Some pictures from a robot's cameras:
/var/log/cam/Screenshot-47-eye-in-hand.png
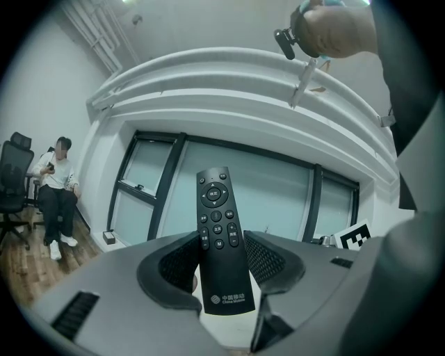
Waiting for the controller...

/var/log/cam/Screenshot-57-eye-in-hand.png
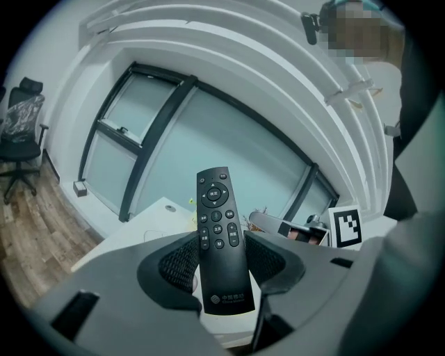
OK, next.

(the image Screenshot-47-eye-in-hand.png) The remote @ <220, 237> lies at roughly 9 cm from the camera.
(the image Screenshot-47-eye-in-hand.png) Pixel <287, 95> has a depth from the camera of 59 cm.
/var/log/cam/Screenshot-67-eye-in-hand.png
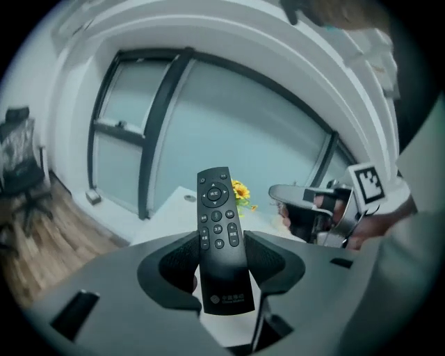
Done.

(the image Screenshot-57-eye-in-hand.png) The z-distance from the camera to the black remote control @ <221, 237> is 9 cm.
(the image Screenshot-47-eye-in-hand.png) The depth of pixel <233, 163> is 113 cm.
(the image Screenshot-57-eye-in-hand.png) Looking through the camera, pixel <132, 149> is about 82 cm away.
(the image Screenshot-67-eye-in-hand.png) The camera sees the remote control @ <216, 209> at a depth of 10 cm.
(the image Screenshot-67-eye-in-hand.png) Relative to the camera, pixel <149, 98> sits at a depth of 69 cm.
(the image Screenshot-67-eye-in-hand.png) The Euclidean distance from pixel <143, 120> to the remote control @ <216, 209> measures 111 cm.
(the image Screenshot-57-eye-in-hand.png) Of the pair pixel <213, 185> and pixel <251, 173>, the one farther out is pixel <251, 173>.
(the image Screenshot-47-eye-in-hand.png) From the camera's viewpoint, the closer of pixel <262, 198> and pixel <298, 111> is pixel <298, 111>.
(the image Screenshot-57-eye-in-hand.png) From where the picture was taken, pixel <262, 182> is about 104 cm away.
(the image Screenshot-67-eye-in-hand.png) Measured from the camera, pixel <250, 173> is 93 cm away.
